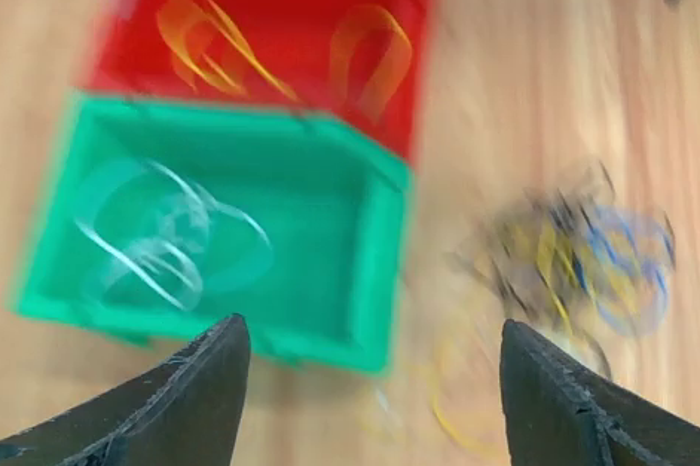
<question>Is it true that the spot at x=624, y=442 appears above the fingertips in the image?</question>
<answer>No.</answer>
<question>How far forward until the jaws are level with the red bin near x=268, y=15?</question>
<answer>309mm.</answer>
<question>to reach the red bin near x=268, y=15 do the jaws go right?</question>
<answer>No.</answer>
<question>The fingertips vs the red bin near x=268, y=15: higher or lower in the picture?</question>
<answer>Lower.</answer>
